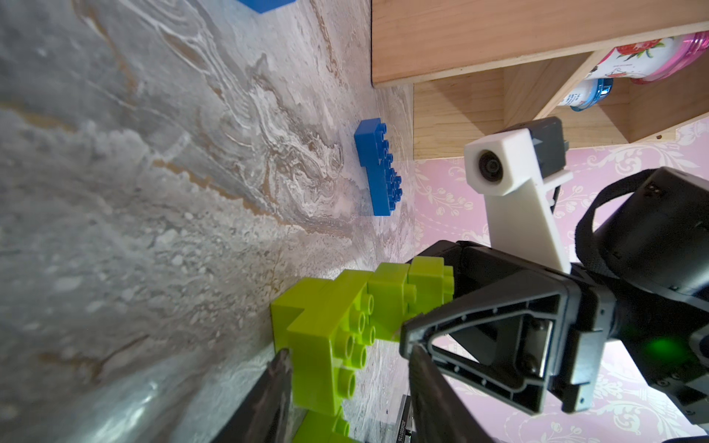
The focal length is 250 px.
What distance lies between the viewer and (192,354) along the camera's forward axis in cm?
8.3

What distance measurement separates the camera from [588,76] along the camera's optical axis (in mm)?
312

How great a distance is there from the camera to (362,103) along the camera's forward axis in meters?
0.253

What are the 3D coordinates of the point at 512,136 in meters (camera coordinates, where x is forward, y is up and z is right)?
(0.139, 0.043, 0.090)

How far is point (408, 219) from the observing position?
1.838ft

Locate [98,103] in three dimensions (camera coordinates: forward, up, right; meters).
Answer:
(0.060, 0.026, -0.061)

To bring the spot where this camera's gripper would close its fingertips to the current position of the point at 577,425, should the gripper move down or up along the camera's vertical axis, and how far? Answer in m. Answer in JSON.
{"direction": "down", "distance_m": 0.430}

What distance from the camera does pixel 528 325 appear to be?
129 mm

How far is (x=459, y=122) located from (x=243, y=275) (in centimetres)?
62.7

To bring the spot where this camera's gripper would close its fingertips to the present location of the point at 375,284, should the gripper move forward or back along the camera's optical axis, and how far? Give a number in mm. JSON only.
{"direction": "forward", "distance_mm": 39}

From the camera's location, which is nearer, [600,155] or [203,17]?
[203,17]

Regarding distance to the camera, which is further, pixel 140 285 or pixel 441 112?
pixel 441 112

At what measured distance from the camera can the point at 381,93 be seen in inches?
12.69

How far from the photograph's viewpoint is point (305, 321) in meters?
0.104

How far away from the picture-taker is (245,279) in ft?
0.342

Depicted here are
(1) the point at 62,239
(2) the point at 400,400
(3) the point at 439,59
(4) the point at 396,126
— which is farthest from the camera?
(2) the point at 400,400

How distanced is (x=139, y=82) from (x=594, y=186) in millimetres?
822

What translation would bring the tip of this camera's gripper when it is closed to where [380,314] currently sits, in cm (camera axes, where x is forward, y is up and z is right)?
(3.9, 0.1, 1.5)

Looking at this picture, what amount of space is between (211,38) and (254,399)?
112 mm

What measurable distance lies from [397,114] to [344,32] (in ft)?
0.782

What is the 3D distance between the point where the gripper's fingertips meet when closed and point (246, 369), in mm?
47

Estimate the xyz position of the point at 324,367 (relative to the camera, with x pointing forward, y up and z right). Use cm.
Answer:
(9.5, -5.4, -1.1)

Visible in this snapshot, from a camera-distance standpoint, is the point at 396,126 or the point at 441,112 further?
the point at 441,112

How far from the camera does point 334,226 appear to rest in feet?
0.617

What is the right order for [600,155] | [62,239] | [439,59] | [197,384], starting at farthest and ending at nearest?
[600,155] → [439,59] → [197,384] → [62,239]

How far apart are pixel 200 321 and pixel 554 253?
0.612ft
